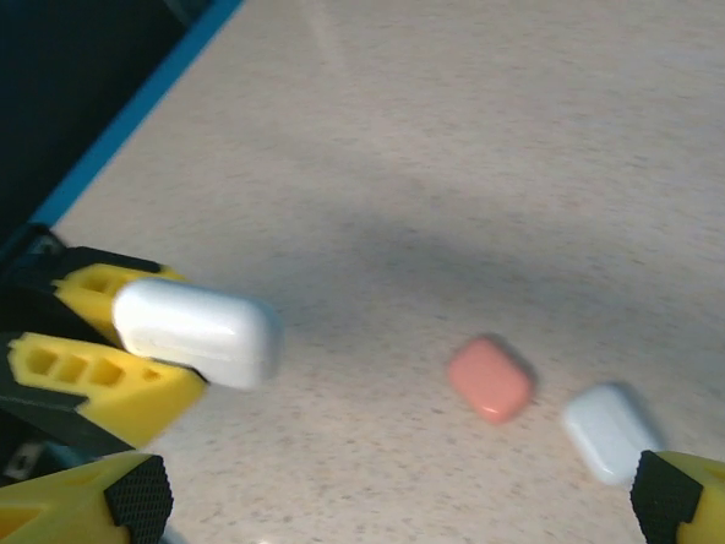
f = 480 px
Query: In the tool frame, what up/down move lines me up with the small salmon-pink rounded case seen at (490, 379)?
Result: 123 millimeters down
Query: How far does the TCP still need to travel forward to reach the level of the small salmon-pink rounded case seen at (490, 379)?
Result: 203 millimeters
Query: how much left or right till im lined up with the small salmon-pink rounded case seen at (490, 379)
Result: 65 millimeters to the right
